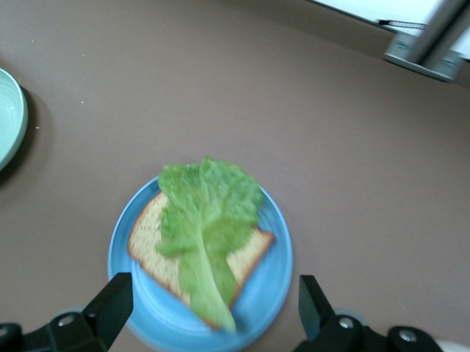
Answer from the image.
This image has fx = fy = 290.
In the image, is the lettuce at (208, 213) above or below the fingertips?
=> In the image, the lettuce at (208, 213) is above the fingertips.
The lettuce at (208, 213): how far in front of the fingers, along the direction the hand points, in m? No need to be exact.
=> I'd say 0.12 m.
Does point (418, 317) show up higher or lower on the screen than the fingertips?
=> Point (418, 317) is lower in the photo.
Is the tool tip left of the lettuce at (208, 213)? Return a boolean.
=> false
